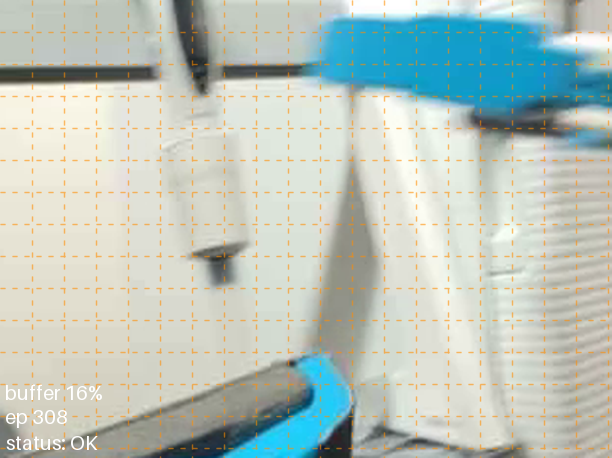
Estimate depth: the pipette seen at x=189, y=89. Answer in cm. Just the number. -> 43.0
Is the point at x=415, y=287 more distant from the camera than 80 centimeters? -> No
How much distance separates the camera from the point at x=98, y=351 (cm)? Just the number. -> 120.6
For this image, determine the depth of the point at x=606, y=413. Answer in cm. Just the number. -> 52.2
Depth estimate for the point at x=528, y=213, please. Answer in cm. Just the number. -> 50.0
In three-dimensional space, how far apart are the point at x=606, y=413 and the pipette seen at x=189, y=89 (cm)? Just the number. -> 31.0
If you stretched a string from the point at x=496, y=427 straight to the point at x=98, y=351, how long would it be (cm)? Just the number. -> 84.9
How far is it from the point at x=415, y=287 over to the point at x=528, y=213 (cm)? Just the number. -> 7.9
